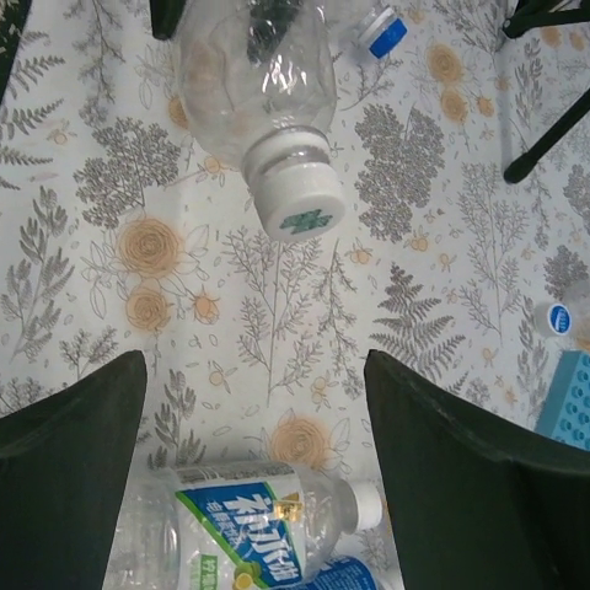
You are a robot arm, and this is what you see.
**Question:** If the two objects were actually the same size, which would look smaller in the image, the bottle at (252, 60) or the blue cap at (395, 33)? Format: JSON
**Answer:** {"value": "the blue cap"}

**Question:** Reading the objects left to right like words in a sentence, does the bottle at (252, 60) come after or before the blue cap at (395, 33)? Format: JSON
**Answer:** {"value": "before"}

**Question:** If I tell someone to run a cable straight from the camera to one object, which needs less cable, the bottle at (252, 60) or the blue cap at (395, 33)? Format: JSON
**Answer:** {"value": "the bottle"}

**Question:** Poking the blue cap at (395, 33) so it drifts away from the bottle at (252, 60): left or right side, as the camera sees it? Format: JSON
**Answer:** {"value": "left"}

